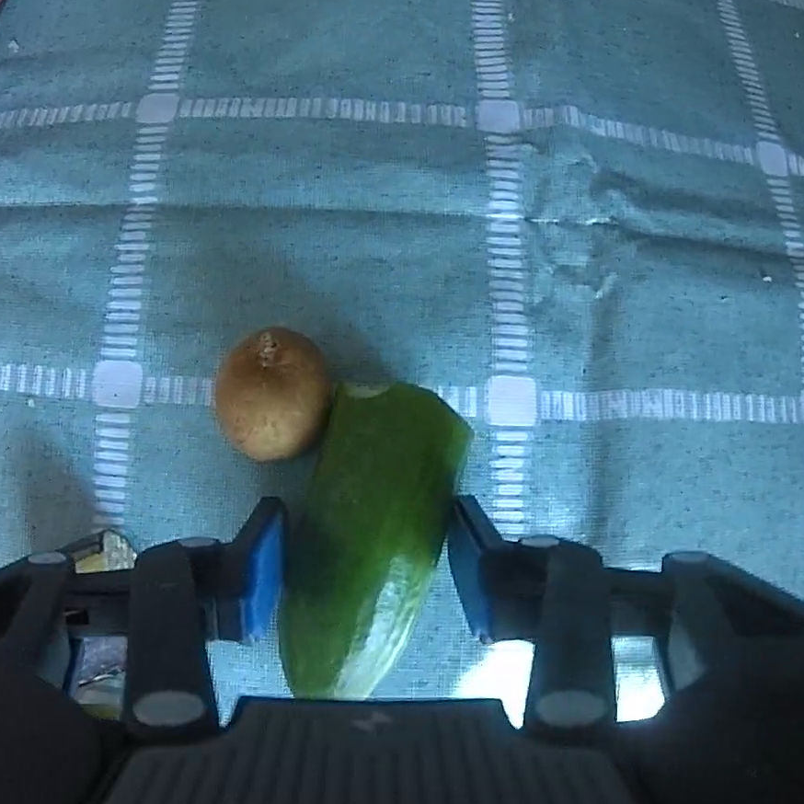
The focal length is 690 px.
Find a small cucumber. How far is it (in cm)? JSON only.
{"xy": [370, 532], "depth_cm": 13.3}
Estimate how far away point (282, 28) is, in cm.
21.0
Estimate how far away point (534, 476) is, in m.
0.172
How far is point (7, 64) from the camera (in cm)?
20.5
